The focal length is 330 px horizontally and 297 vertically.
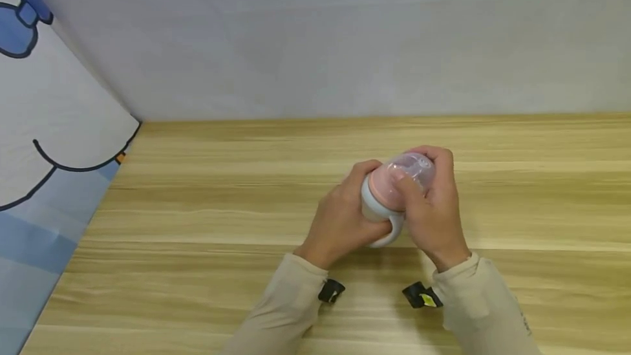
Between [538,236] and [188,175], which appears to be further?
[188,175]

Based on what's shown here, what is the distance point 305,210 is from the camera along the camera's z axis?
1.831ft

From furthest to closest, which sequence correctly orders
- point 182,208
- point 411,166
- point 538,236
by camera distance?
point 182,208 → point 538,236 → point 411,166

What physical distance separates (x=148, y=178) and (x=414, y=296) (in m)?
0.518

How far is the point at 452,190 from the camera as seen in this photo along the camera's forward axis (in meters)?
0.346

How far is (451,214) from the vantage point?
1.100ft

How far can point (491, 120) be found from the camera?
22.93 inches

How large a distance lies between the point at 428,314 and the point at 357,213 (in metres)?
0.190

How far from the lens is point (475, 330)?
1.062 feet

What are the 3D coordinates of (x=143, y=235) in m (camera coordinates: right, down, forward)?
(-0.288, 0.107, 0.561)

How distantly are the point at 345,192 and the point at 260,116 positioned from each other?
0.360 m

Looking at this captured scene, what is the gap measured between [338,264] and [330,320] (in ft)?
0.280

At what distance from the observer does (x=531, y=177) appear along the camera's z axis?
53.6 cm

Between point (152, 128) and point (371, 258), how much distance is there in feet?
1.765

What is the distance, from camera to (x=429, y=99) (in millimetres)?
593

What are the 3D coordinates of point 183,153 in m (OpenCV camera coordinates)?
(-0.261, -0.052, 0.654)

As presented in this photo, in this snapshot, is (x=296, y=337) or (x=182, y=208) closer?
(x=296, y=337)

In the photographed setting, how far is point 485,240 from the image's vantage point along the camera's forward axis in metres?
0.488

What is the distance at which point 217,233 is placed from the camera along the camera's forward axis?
549 mm

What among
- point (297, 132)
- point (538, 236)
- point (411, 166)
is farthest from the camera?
point (297, 132)

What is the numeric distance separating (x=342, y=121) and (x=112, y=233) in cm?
46.5

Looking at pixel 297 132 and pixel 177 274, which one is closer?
pixel 177 274

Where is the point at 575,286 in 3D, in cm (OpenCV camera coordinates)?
(34.5, 16.0, 43.2)
